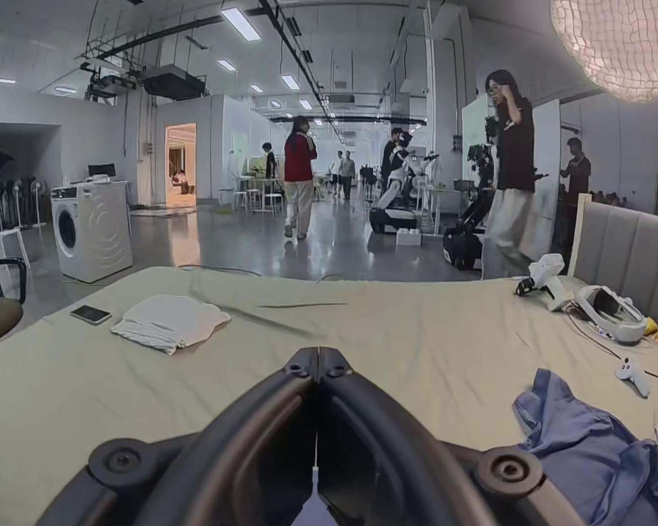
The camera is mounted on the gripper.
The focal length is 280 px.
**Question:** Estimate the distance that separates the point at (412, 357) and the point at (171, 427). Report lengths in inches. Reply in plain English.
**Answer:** Roughly 19.2 in in a straight line.

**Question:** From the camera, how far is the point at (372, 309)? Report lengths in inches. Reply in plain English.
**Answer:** Maybe 31.9 in.

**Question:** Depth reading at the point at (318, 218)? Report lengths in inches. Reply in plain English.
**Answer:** 194.6 in, roughly.

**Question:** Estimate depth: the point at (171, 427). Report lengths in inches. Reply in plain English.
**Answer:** Looks like 14.0 in.

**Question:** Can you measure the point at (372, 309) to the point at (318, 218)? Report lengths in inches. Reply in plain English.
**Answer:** Roughly 167.3 in in a straight line.

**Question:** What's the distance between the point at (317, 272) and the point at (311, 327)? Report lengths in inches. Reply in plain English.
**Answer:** I get 70.4 in.

